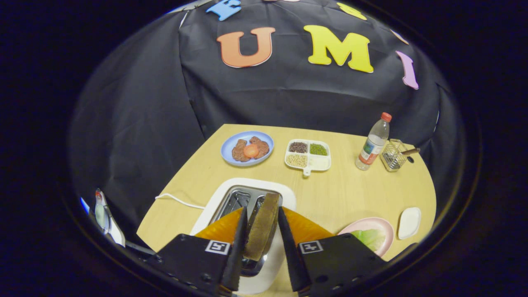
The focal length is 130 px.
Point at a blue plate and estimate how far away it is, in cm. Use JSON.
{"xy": [248, 134], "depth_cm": 57.4}
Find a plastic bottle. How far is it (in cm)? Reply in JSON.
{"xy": [378, 134], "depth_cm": 28.7}
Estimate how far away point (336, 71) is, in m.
0.485
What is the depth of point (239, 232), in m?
0.085
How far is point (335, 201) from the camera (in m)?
0.308
